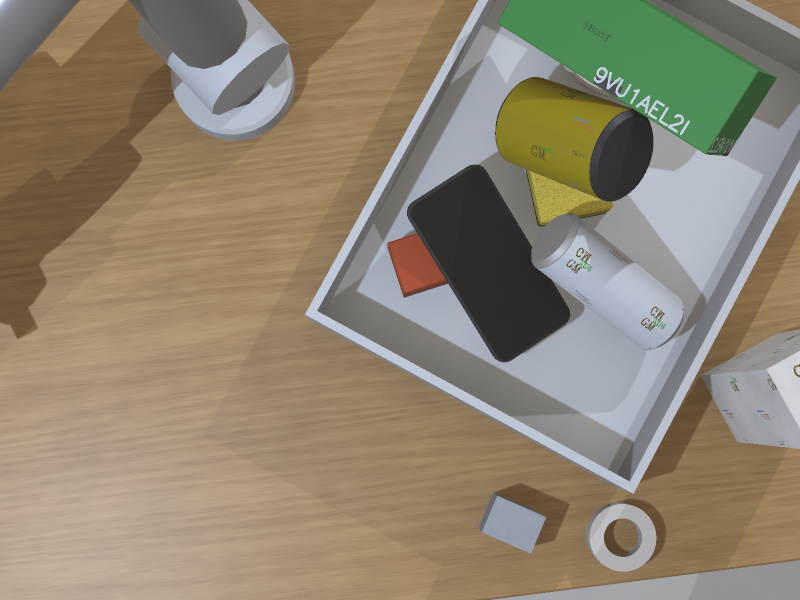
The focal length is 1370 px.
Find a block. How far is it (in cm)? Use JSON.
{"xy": [512, 522], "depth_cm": 112.4}
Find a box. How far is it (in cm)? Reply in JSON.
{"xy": [648, 64], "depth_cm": 104.0}
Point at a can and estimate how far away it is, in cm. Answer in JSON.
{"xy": [574, 138], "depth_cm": 105.1}
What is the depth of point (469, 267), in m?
1.13
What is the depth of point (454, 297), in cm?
118.0
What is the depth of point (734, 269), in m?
1.14
